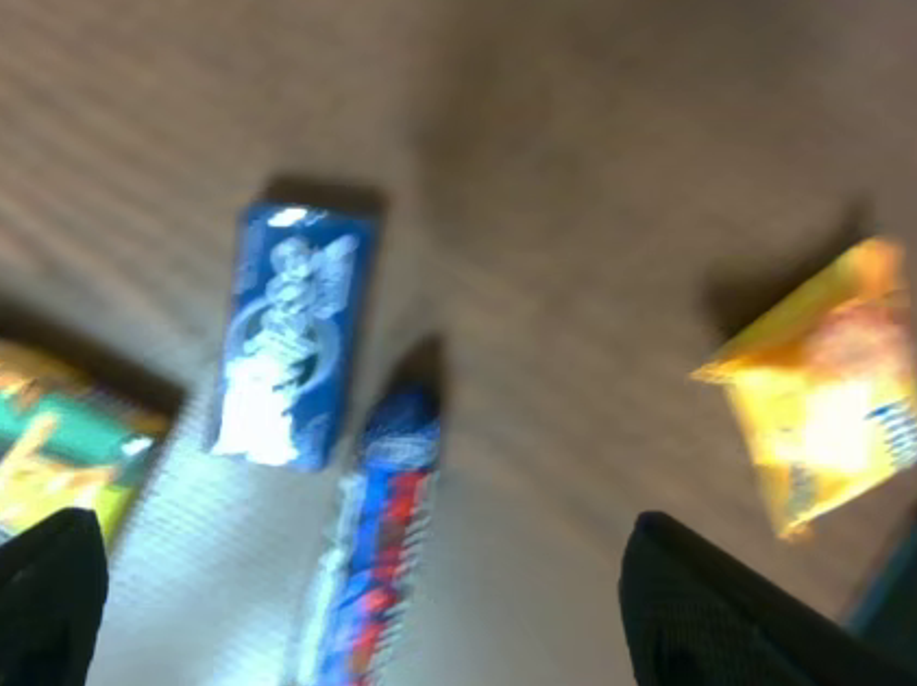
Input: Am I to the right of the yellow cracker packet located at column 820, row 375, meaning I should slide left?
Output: no
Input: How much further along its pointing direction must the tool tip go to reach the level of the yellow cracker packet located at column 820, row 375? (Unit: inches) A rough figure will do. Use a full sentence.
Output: The yellow cracker packet located at column 820, row 375 lies ahead of the gripper tips, along the gripper axis, by 4 inches.
